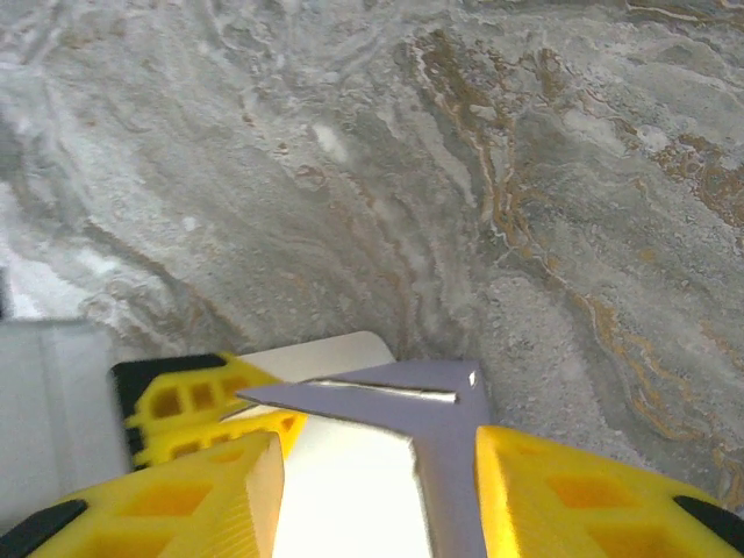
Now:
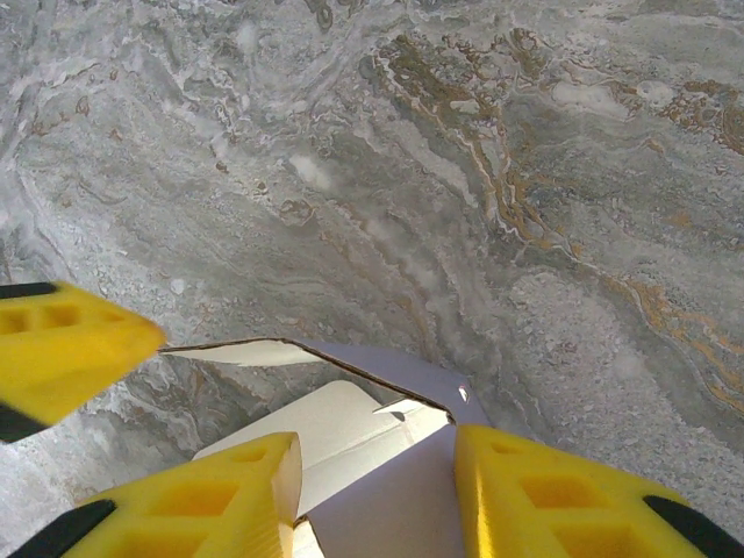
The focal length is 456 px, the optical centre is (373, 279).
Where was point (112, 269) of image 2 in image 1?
[127, 194]
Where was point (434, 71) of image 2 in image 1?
[462, 72]
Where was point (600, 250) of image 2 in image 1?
[572, 268]
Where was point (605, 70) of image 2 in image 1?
[614, 106]
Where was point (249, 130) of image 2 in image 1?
[279, 90]
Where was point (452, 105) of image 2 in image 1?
[472, 108]
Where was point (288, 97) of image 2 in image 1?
[322, 65]
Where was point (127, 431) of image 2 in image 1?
[122, 346]
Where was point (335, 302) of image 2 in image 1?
[332, 267]
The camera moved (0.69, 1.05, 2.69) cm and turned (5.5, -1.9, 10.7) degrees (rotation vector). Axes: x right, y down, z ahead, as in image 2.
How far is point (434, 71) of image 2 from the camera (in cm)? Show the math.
In image 1: (462, 72)
Lens distortion: small
With the camera's turn undone = (462, 72) rotated by (-5.5, 1.9, -10.7) degrees = (439, 108)
Shift in y = 108 - 71 = 37 px
Pixels from centre = 108 - 279 = -171 px
Depth = (focal length × move down - pixels from centre × move ahead) / shift = (456 × 1.05 - (-171) × 2.69) / 37 = (478.8 - (-459.99)) / 37 = 938.79 / 37 = 25.4 cm
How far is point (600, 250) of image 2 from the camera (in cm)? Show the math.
In image 1: (572, 268)
Lens distortion: small
With the camera's turn undone = (572, 268) rotated by (-5.5, 1.9, -10.7) degrees = (588, 273)
Shift in y = 273 - 250 = 23 px
Pixels from centre = 273 - 279 = -6 px
Depth = (focal length × move down - pixels from centre × move ahead) / shift = (456 × 1.05 - (-6) × 2.69) / 23 = (478.8 - (-16.14)) / 23 = 494.94 / 23 = 21.5 cm
